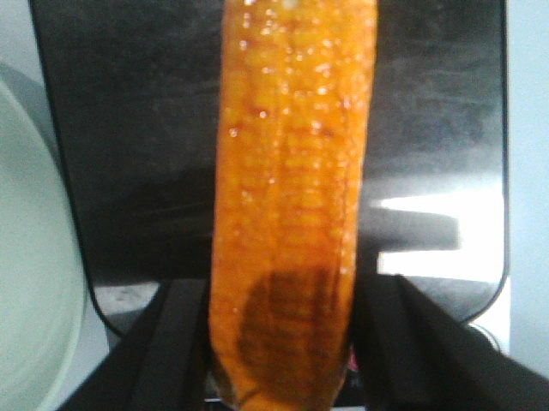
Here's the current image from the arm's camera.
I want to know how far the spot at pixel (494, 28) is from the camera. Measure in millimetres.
121 mm.

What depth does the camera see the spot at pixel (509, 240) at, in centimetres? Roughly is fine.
13 cm.

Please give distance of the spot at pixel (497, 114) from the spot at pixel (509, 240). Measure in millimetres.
39 mm.

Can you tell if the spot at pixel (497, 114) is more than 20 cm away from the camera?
No.

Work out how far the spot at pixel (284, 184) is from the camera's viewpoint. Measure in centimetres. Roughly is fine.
9 cm.

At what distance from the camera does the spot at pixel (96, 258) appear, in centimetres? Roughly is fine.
14 cm.

